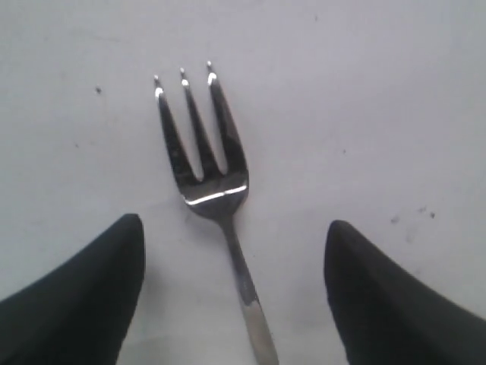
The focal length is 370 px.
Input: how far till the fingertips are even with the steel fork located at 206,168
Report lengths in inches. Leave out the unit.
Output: 0.9
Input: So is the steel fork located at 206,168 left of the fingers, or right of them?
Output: left
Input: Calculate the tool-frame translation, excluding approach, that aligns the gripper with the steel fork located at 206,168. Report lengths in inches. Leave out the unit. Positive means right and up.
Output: (-0.5, 1.0)
